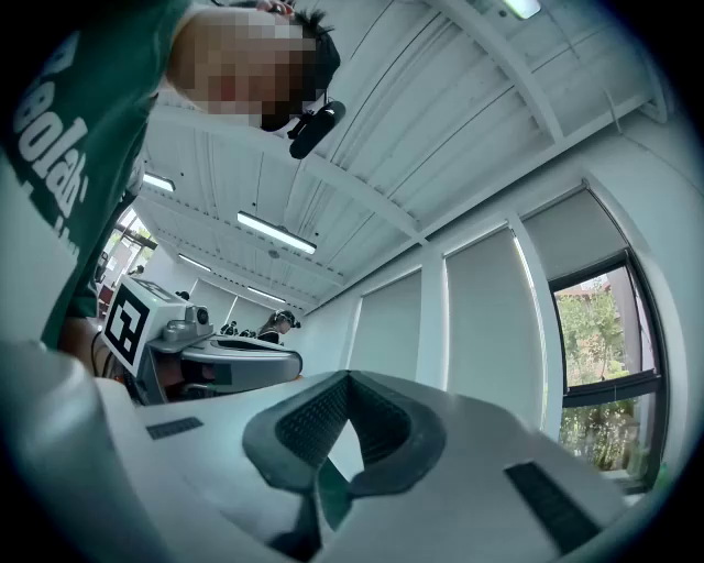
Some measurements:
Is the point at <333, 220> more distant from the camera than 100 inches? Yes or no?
No.

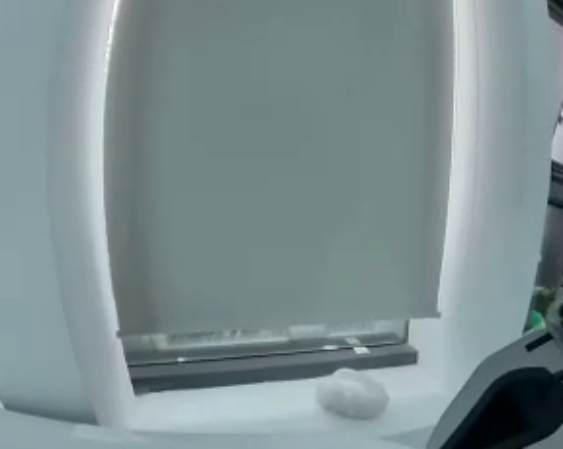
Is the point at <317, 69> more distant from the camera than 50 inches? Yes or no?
No.

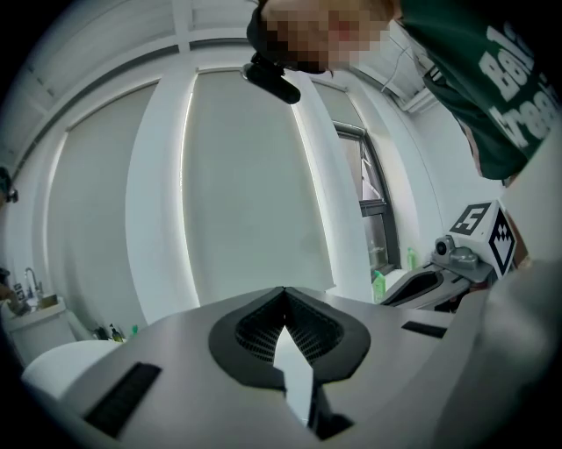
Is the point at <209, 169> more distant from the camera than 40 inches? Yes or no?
No.

